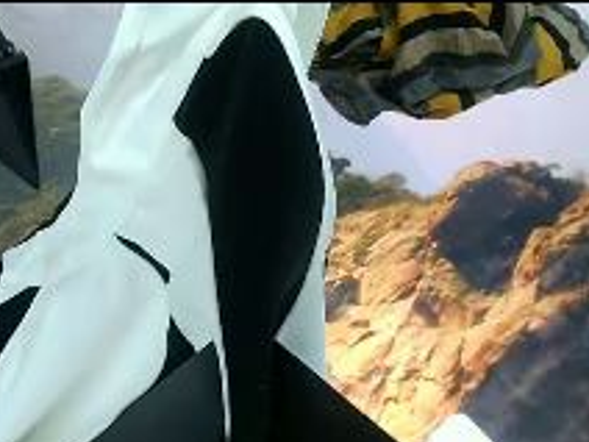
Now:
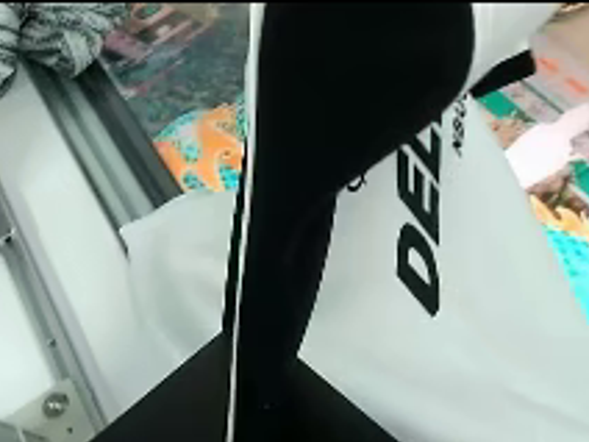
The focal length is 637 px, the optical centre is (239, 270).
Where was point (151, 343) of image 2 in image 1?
out of view
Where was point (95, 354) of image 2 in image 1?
out of view
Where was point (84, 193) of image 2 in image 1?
out of view
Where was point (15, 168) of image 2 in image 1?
out of view
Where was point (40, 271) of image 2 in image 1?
out of view
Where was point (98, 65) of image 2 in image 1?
out of view
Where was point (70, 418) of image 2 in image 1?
out of view
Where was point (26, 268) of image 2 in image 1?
out of view
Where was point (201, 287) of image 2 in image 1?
out of view
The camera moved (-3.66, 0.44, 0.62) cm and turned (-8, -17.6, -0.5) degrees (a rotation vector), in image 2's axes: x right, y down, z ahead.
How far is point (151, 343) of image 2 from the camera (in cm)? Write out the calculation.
Match in image 1: out of view, so can't triangulate
Depth ≈ 52.4 cm
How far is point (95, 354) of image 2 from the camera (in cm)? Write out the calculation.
Match in image 1: out of view, so can't triangulate
Depth ≈ 53.3 cm
